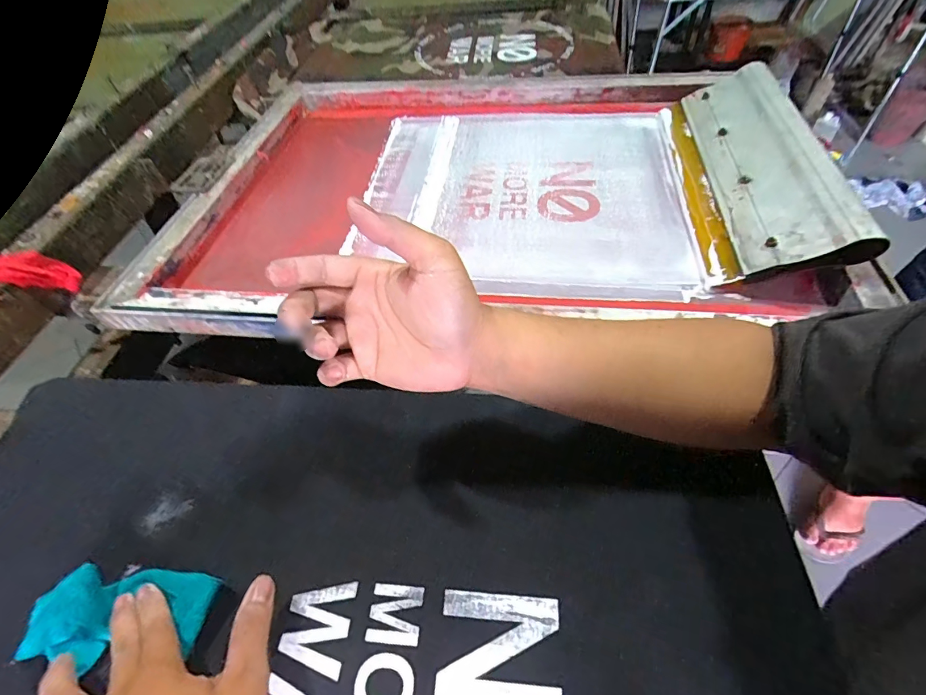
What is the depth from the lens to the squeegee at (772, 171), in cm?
45.4
